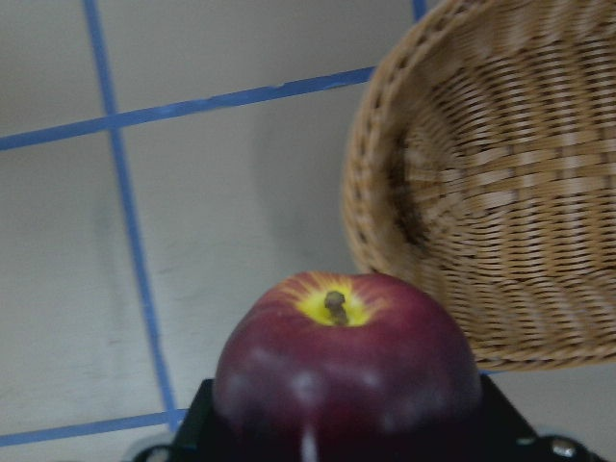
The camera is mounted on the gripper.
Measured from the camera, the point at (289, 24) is 318 mm away.
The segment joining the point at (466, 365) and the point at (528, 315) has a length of 196 mm.
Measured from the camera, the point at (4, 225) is 343 mm away.
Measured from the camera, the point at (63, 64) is 326 mm away.
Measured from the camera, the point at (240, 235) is 338 mm away.
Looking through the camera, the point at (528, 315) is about 302 mm away.
